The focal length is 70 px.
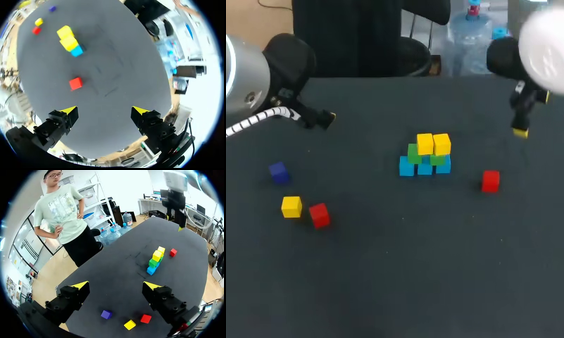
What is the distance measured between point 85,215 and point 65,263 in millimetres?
1413

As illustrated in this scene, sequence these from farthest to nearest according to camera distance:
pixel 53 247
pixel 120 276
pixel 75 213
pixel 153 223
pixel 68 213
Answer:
pixel 53 247 > pixel 153 223 > pixel 75 213 > pixel 68 213 > pixel 120 276

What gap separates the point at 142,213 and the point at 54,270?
3791 millimetres

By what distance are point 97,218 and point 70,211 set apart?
4.409 ft

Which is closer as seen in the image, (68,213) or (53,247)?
(68,213)

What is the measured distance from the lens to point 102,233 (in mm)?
1422

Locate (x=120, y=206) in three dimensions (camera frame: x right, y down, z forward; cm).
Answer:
(14.7, -154.3, 195.4)

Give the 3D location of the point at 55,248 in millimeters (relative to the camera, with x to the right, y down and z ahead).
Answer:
(-2799, -322, 2558)

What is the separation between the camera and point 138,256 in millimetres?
387

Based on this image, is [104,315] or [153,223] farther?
[153,223]

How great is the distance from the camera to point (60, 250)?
2461 millimetres

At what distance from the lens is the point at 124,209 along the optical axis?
2081mm

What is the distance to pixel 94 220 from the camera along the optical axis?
1.356 meters

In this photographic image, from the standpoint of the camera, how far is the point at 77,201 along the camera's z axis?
1.206 metres

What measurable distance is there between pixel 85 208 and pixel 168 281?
5.045 ft

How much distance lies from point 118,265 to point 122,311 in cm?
22.9

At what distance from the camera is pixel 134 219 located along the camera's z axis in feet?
6.832

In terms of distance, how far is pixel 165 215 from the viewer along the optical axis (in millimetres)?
2115

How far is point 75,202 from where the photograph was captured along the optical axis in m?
1.204

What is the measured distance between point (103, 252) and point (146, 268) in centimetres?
28.9

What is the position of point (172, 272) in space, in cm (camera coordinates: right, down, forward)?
(27.4, 8.0, 26.6)

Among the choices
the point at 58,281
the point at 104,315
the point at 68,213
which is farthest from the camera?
the point at 58,281

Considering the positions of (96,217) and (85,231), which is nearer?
(85,231)
